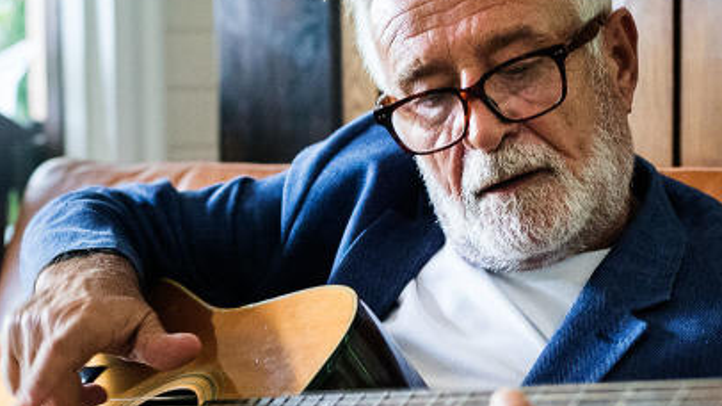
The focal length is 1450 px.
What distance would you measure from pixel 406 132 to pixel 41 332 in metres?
0.46

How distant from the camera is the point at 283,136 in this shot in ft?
10.6

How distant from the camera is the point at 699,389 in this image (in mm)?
924

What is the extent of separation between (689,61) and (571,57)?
0.72 m

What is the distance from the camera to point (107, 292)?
1592mm

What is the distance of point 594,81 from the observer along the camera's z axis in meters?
1.58

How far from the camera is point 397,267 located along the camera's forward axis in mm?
1717

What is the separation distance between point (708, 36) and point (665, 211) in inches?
30.0

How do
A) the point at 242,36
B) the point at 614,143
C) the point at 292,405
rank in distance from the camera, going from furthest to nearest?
the point at 242,36, the point at 614,143, the point at 292,405

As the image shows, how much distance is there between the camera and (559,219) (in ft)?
4.95

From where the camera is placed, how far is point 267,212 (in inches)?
75.7

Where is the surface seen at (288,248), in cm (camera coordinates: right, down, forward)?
(-9, 6, 185)

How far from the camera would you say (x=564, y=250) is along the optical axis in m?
1.56

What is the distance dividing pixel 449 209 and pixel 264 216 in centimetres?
39

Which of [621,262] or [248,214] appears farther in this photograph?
[248,214]

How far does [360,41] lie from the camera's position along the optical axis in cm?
178

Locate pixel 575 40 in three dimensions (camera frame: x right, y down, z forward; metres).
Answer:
(0.23, -0.17, 1.55)

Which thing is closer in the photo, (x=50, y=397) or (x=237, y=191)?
(x=50, y=397)

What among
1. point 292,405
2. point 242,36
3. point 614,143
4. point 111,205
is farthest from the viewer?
point 242,36

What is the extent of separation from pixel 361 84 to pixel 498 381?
5.26ft

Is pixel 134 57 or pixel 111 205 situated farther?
pixel 134 57

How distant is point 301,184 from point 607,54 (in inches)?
17.8

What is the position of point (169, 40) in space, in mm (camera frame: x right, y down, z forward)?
(-477, -405, 3669)
